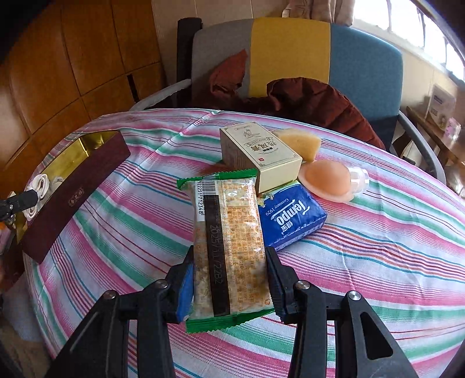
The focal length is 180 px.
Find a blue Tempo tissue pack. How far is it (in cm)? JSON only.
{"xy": [291, 218], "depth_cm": 14.8}
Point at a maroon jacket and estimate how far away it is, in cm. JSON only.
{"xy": [320, 108], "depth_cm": 38.9}
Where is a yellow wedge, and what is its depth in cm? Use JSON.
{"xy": [299, 142], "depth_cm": 19.4}
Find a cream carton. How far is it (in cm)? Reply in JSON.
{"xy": [261, 154], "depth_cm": 17.0}
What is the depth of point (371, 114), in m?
0.540
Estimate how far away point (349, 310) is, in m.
0.055
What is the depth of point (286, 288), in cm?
7.7
